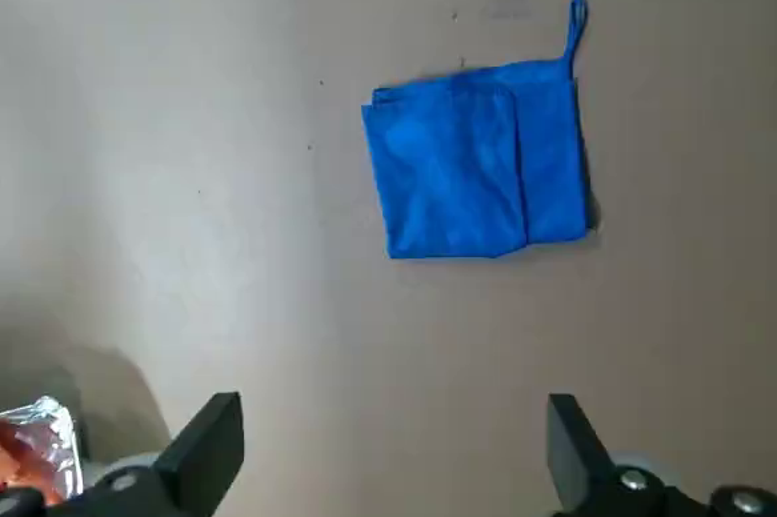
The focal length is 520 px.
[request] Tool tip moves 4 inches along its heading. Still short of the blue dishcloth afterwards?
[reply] Yes
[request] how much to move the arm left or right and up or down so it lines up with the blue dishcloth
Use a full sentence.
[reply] To center the blue dishcloth on the tool axis, the gripper moves 1.9 inches right and 2.8 inches up.
